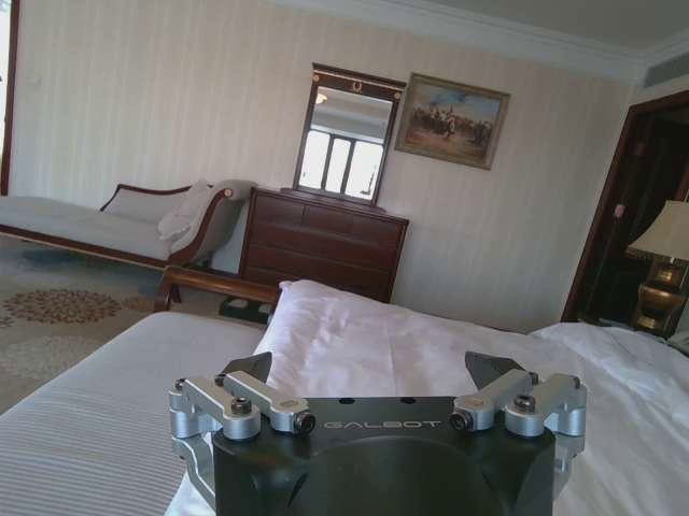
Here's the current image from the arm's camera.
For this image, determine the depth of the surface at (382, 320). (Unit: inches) About 55.2 in from the camera.
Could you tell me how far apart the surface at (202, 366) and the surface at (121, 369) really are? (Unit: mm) I'd say 212 mm.
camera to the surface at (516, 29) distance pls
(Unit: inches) About 127.1 in from the camera.
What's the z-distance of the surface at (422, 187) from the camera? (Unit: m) Depth: 3.494 m.
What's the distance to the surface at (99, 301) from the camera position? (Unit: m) Roughly 2.631 m.
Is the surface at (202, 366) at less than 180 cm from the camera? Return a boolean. True
